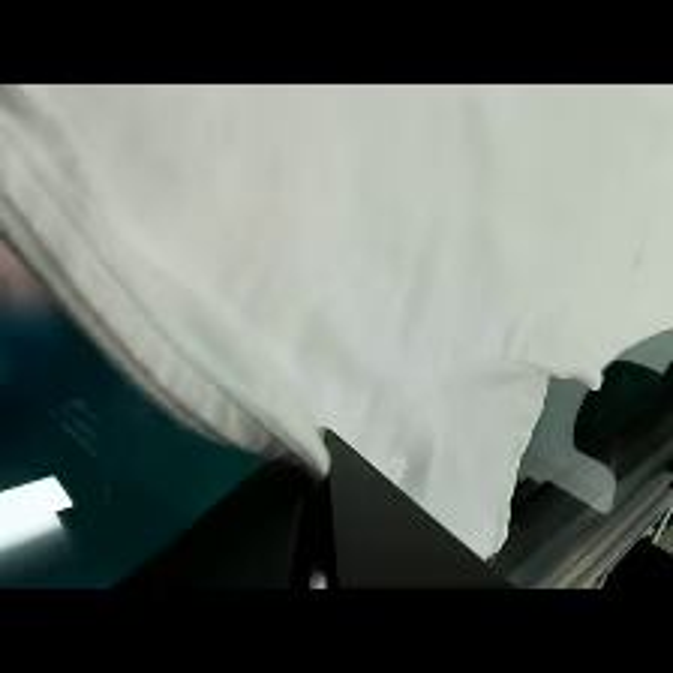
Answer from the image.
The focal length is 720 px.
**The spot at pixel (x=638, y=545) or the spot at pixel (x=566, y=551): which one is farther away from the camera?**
Between the spot at pixel (x=638, y=545) and the spot at pixel (x=566, y=551), the greater distance from the camera belongs to the spot at pixel (x=638, y=545).

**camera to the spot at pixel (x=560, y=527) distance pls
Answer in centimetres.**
The spot at pixel (x=560, y=527) is at a depth of 55.3 centimetres.

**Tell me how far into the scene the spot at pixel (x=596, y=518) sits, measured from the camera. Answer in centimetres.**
The estimated depth of the spot at pixel (x=596, y=518) from the camera is 61.3 centimetres.

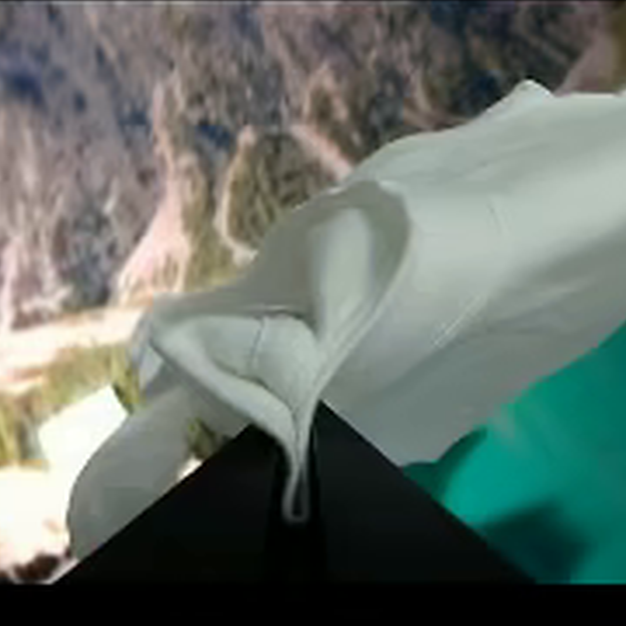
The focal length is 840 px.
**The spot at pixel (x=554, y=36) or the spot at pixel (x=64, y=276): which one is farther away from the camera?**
Between the spot at pixel (x=554, y=36) and the spot at pixel (x=64, y=276), the greater distance from the camera belongs to the spot at pixel (x=554, y=36).

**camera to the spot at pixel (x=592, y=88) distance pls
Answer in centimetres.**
The spot at pixel (x=592, y=88) is at a depth of 83.1 centimetres.

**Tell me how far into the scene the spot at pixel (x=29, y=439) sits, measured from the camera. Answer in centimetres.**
The estimated depth of the spot at pixel (x=29, y=439) from the camera is 56.0 centimetres.

